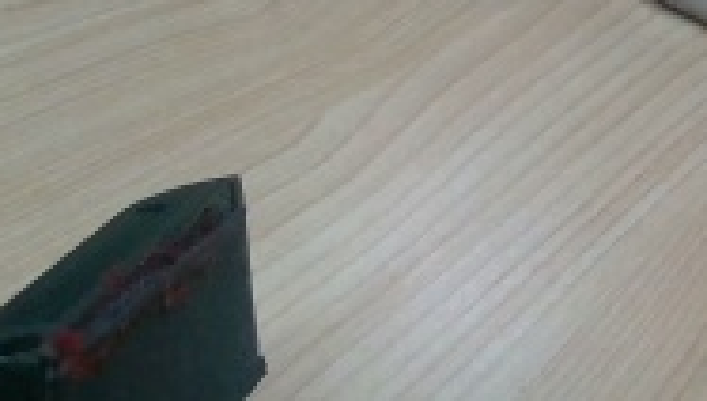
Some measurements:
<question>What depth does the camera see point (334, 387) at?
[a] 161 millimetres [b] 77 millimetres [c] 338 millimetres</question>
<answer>a</answer>
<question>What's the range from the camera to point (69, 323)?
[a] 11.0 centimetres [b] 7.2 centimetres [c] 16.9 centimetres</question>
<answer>b</answer>
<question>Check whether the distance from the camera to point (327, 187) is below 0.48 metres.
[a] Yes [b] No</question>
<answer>a</answer>
